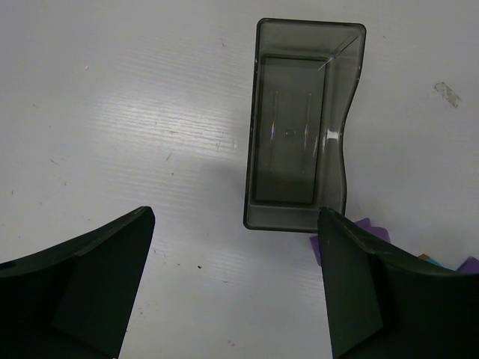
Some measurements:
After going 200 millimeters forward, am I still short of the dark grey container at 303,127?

Nope

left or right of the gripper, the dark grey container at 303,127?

Right

